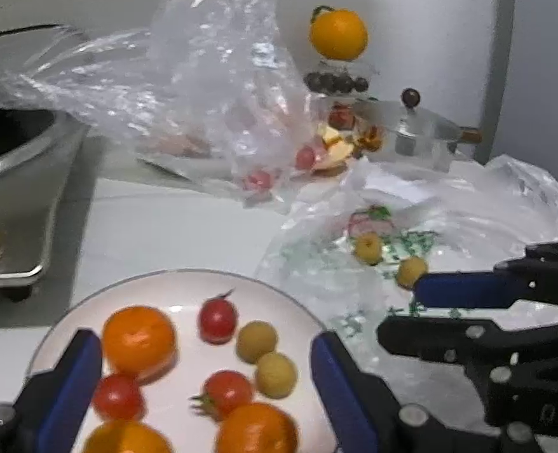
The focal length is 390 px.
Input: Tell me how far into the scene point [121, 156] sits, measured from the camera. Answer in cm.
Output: 49.8 cm
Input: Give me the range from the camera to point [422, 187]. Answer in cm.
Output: 35.5 cm
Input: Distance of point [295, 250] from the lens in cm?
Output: 33.0 cm
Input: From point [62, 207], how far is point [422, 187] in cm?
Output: 37.4 cm
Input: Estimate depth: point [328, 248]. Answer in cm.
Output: 34.6 cm
